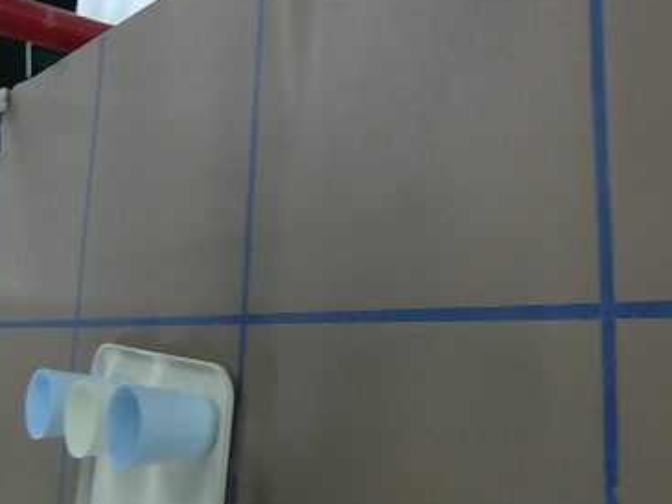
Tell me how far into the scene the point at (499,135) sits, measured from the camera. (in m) 0.583 m, roughly.
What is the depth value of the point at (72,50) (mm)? I'd estimate 1372 mm.
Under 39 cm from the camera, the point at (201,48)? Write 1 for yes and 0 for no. 0
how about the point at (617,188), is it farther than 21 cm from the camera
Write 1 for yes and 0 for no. 1
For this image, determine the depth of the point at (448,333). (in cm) The depth is 60.2 cm.
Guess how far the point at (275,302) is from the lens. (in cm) It's 77.6 cm away.
